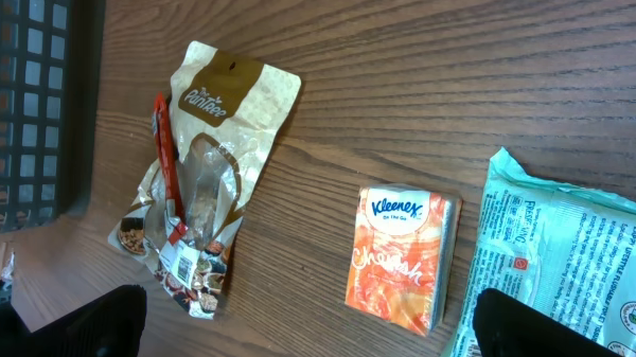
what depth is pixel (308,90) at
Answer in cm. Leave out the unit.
25.3
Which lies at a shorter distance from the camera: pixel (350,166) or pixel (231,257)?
pixel (350,166)
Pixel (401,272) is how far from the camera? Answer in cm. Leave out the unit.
18.5
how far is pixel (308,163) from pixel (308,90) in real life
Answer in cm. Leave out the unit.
5.4
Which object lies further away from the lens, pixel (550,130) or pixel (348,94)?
pixel (348,94)
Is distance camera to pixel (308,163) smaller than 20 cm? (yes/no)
no
